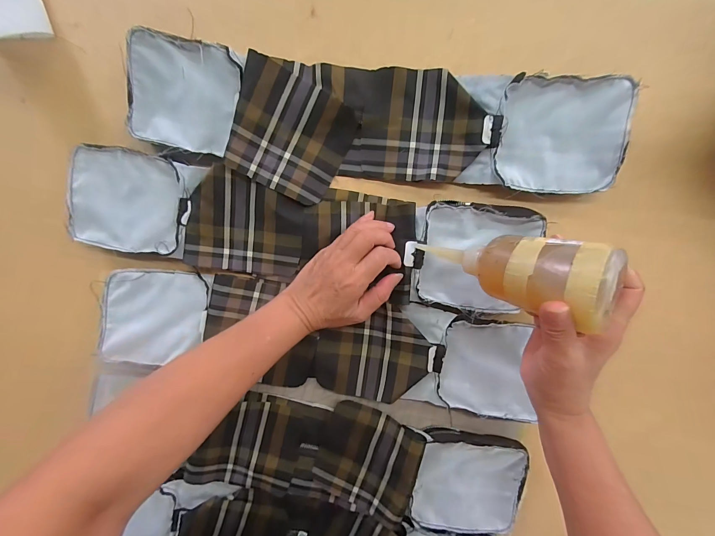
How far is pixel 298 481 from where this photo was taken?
1.289ft

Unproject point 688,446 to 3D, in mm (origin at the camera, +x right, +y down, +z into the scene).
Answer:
(433, 234, 421)

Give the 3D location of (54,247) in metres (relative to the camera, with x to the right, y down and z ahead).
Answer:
(-0.420, -0.029, 0.446)

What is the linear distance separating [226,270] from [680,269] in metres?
0.54

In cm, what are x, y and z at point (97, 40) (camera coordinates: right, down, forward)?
(-29.7, -26.0, 36.8)

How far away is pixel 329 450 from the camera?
1.318ft

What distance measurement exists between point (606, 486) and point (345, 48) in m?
0.48

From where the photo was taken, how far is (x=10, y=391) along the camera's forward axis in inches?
17.12

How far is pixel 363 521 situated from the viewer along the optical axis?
39.9cm

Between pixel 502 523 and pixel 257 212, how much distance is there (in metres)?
0.47

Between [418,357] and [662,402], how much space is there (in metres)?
0.34

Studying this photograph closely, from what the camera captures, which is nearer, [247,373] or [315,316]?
[247,373]

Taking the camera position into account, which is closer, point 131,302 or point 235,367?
point 235,367

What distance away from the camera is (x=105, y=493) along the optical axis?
8.08 inches

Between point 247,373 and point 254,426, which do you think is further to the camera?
point 254,426

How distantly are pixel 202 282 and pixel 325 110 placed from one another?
242mm

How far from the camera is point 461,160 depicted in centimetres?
35.0

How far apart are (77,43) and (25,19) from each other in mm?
46

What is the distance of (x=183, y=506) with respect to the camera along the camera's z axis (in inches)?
15.80

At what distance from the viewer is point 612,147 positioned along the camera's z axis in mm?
330

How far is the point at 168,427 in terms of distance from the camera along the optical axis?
0.788 feet
